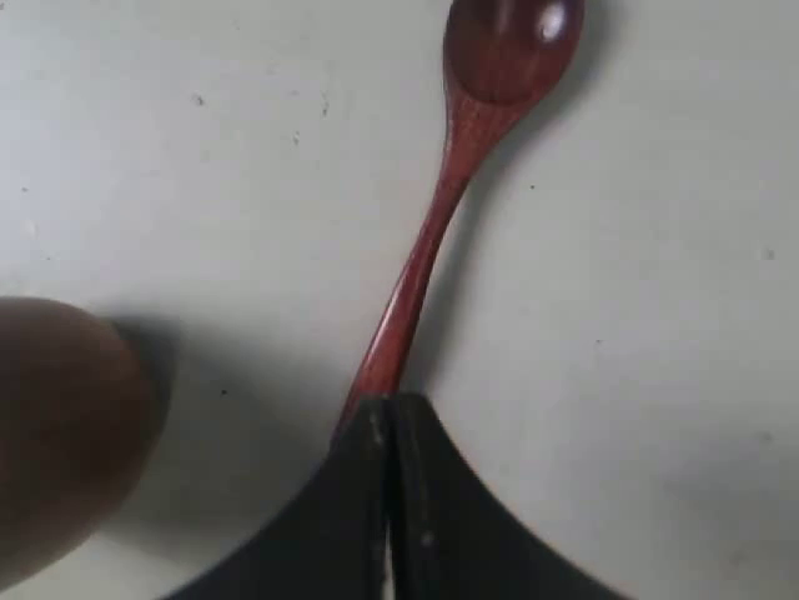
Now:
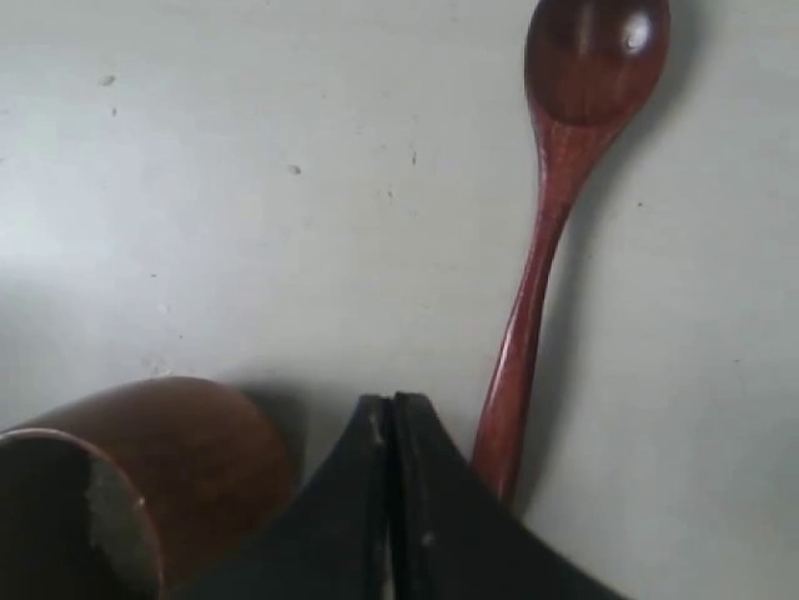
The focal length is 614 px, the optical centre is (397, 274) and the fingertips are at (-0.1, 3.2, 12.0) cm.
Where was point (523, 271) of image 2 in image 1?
[417, 235]
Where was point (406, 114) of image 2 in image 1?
[323, 62]
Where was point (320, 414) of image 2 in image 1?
[193, 355]
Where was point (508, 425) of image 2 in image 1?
[383, 380]
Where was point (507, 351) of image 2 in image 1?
[392, 311]
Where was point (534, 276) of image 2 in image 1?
[427, 242]
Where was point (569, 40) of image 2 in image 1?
[490, 17]
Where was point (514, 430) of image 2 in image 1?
[388, 386]
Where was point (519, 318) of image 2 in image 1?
[408, 280]
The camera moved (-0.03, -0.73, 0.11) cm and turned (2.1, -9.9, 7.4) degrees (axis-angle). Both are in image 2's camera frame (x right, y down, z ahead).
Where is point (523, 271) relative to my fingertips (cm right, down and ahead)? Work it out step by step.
Same point in image 1: (417, 235)
Lens distortion: small
With the camera's turn undone = (417, 235) rotated by (-2.1, 9.9, -7.4) degrees = (521, 248)
Disparity in y = 248 − 271 = -23 px
Pixels from centre = 248 − 274 = -26 px
Depth = (focal length × move down − pixels from centre × move ahead) / disparity = (614 × (-0.73) − (-26) × 0.11) / (-23) = (-448.22 − (-2.86)) / (-23) = -445.36 / (-23) = 19.4 cm
Right of the camera = (x − centre x) × depth / focal length = (523 − 397) × 19.4 / 614 = 4.0 cm
Down from the camera = (y − centre y) × depth / focal length = (271 − 274) × 19.4 / 614 = -0.1 cm
From the fingertips = (right, down, depth) − fingertips = (4.0, -0.1, 19.4) − (-0.1, 3.2, 12.0) = (4.1, -3.3, 7.4) cm
If I closed now, would that point be between the fingertips? no
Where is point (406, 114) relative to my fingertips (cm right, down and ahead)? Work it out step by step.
Same point in image 1: (323, 62)
Lens distortion: small
With the camera's turn undone = (323, 62) rotated by (-2.1, 9.9, -7.4) degrees = (405, 93)
Disparity in y = 93 − 114 = -21 px
Pixels from centre = 93 − 274 = -181 px
Depth = (focal length × move down − pixels from centre × move ahead) / disparity = (614 × (-0.73) − (-181) × 0.11) / (-21) = (-448.22 − (-19.91)) / (-21) = -428.31 / (-21) = 20.4 cm
Right of the camera = (x − centre x) × depth / focal length = (406 − 397) × 20.4 / 614 = 0.3 cm
Down from the camera = (y − centre y) × depth / focal length = (114 − 274) × 20.4 / 614 = -5.3 cm
From the fingertips = (right, down, depth) − fingertips = (0.3, -5.3, 20.4) − (-0.1, 3.2, 12.0) = (0.4, -8.5, 8.4) cm
If I closed now, would that point be between the fingertips? no
